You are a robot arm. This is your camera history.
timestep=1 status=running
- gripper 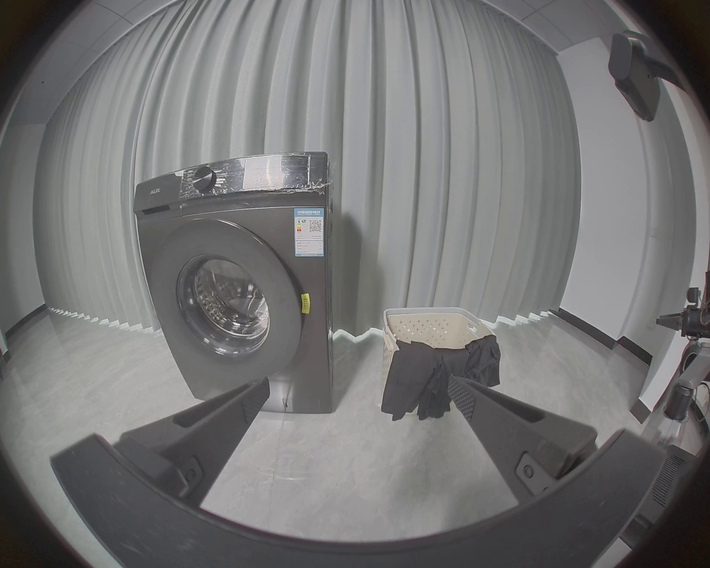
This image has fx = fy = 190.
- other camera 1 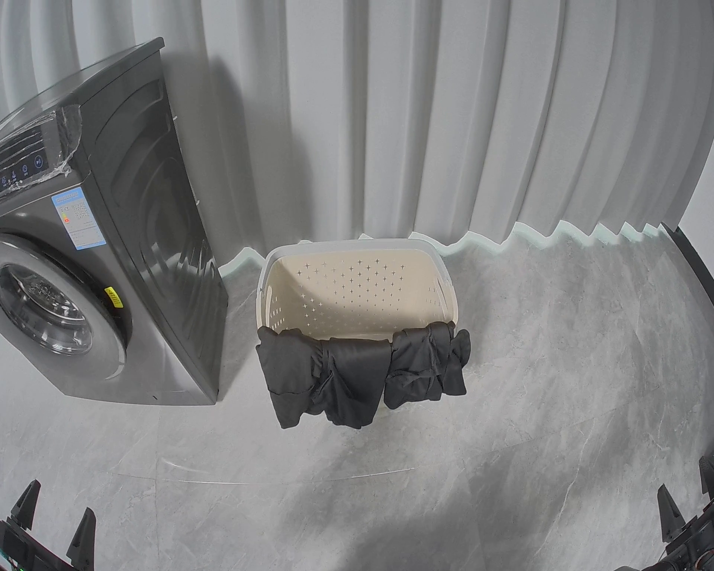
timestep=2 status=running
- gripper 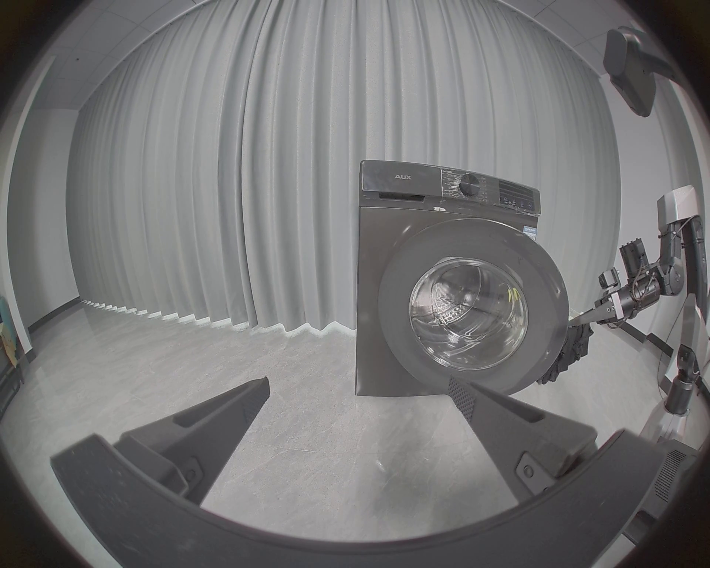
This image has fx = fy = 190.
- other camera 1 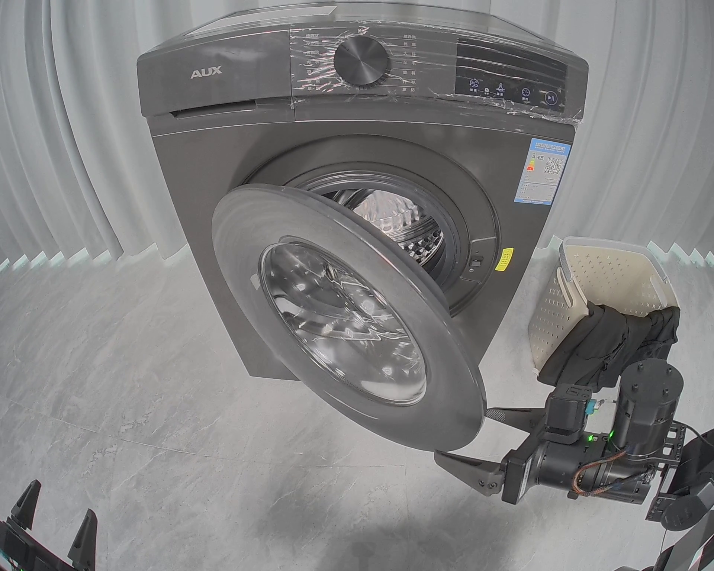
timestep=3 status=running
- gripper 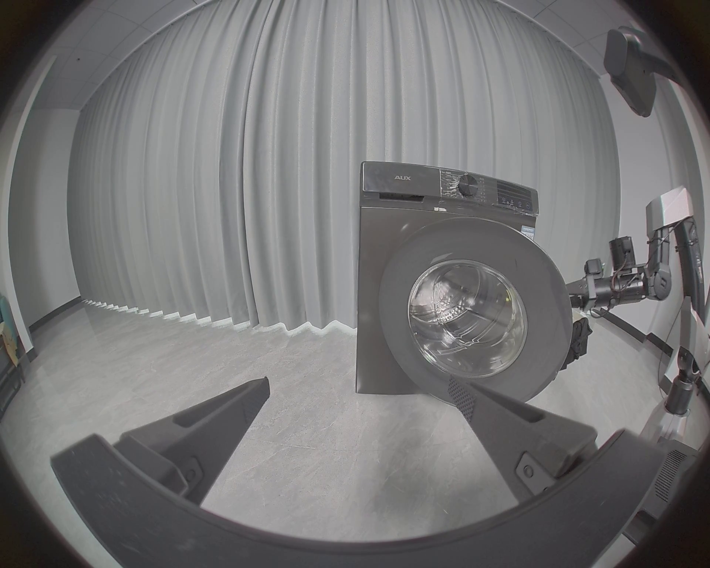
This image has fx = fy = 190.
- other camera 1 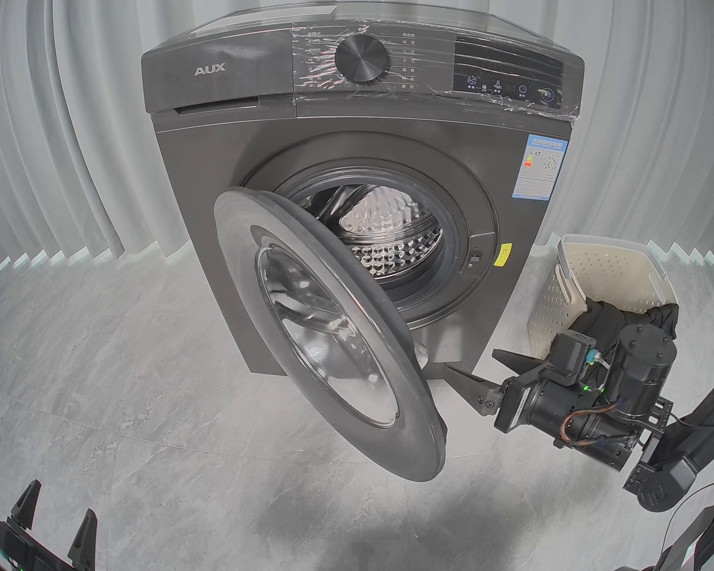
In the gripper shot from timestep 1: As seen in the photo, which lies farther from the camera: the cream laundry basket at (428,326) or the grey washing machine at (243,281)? The more distant is the cream laundry basket.
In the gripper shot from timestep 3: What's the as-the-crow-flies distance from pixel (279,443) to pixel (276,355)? Best guess: 0.499 metres.
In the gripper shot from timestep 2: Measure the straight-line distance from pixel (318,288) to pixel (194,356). It's about 0.836 metres.
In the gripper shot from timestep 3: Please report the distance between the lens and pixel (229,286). Pixel (229,286) sits about 1.081 metres away.
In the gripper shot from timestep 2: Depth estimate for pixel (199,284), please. Pixel (199,284) sits about 1.097 metres away.
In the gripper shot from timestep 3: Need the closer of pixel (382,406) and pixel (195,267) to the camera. pixel (382,406)
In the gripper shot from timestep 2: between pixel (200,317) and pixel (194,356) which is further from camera The more distant is pixel (200,317).
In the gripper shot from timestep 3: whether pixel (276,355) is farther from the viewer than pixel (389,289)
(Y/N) Y
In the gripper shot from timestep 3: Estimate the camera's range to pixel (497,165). I'd estimate 0.898 metres.
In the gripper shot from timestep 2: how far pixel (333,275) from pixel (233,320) The distance is about 0.742 metres.
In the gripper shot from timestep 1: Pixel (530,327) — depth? About 1.210 metres from the camera.
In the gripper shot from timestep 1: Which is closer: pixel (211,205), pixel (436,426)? Pixel (211,205), it seems.
